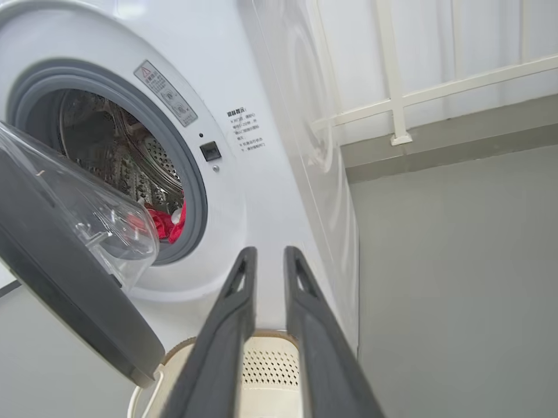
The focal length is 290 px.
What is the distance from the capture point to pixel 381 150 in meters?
1.053

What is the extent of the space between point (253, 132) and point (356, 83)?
840 millimetres

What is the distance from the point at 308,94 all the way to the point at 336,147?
8.31 inches

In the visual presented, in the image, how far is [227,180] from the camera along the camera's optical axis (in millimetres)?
361

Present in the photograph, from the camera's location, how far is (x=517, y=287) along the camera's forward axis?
22.22 inches

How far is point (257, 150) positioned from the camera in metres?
0.312

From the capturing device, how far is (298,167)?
34.2 centimetres

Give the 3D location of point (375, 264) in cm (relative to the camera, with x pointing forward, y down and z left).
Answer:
(73.2, 14.1, -23.9)

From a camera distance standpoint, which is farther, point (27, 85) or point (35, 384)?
point (35, 384)

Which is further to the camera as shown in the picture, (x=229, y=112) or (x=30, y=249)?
(x=229, y=112)

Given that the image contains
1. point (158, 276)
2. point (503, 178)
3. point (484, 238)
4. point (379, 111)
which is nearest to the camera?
point (158, 276)

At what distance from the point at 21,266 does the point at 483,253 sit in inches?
30.87

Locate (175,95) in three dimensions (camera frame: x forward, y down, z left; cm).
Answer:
(31.4, -12.8, 11.7)

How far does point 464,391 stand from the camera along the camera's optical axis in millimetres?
448

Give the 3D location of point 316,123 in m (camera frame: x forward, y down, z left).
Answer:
(0.478, -0.141, -0.061)

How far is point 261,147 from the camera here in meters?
0.310

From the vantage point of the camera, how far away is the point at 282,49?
14.02 inches

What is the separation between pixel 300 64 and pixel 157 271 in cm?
42.9

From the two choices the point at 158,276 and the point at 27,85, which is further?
the point at 158,276

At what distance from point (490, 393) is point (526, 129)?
78.7 centimetres

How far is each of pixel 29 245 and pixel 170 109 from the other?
21.8 cm

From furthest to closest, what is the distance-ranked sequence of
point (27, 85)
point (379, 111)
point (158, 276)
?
point (379, 111) → point (158, 276) → point (27, 85)

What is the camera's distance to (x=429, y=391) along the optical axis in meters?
0.465
